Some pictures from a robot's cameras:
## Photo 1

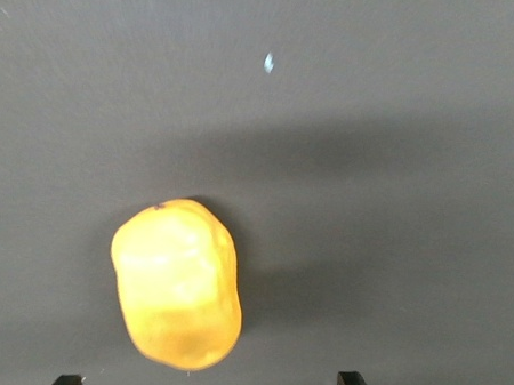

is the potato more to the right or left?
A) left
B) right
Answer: A) left
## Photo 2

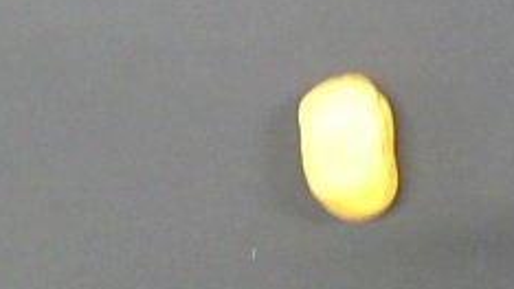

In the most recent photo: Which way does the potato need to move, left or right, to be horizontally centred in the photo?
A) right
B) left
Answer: B) left
